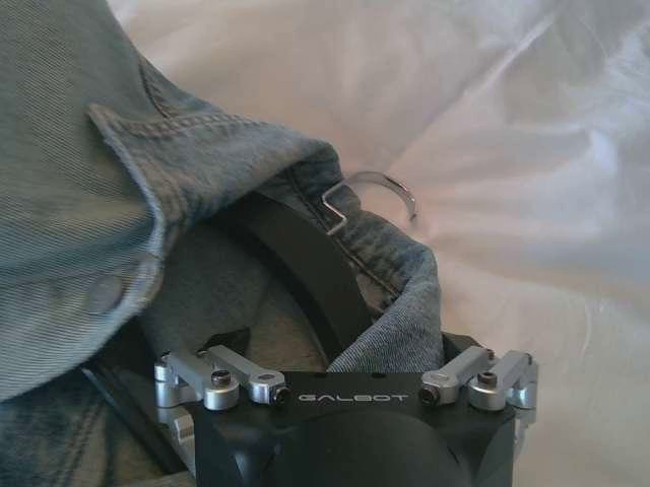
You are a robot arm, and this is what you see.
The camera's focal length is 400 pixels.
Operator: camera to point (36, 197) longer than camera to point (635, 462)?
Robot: No.
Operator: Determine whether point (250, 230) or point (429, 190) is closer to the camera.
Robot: point (250, 230)
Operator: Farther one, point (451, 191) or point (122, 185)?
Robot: point (451, 191)
